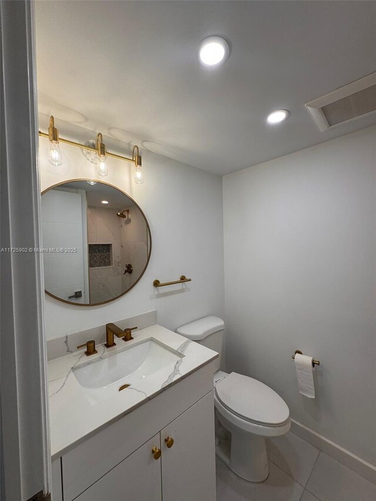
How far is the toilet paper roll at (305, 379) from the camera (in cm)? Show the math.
Endpoints: (302, 354), (307, 397)
Real span ~ 32.4 cm
Span in pixels = sqrt((307 - 302)**2 + (397 - 354)**2) = 43 px
Focal length ~ 200 px
Depth = focal length * real span / span in pixels = 200 * 32.4 / 43 = 150.7 cm
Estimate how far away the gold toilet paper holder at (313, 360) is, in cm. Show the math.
Endpoints: (293, 353), (319, 364)
Real span ~ 21.0 cm
Span in pixels = sqrt((319 - 293)**2 + (364 - 353)**2) = 28 px
Depth = focal length * real span / span in pixels = 200 * 21.0 / 28 = 150.0 cm
